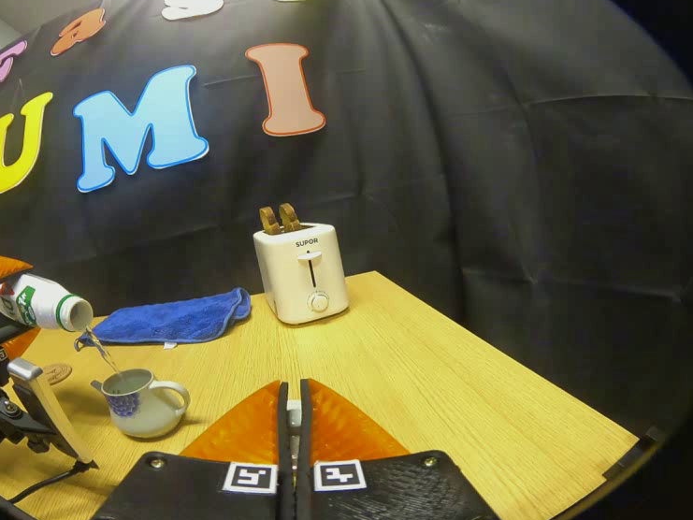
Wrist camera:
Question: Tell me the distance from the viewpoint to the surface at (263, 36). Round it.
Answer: 61 centimeters

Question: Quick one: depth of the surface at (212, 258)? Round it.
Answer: 68 centimeters

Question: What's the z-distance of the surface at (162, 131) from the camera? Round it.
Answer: 57 centimeters

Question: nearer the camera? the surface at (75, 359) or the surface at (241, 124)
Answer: the surface at (75, 359)

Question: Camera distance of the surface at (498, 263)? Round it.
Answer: 57 centimeters

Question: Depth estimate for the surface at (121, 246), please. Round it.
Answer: 60 centimeters

